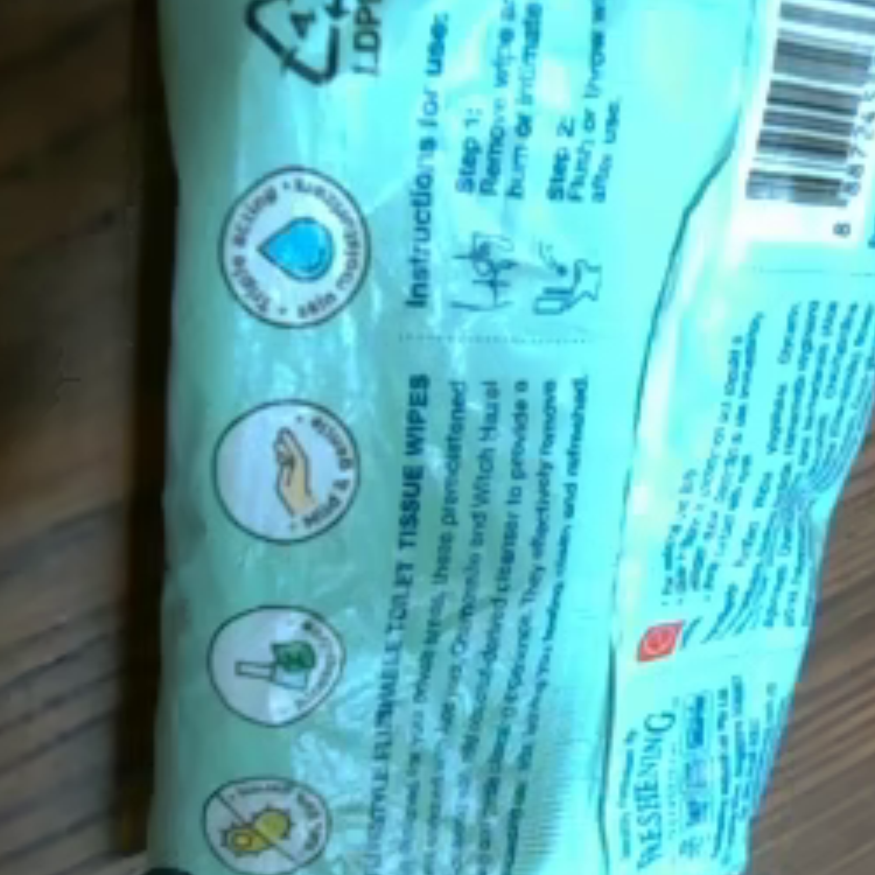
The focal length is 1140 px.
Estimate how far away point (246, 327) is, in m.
0.098
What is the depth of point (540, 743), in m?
0.120
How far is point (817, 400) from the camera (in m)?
0.117
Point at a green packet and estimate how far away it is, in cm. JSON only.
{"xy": [554, 113], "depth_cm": 9.4}
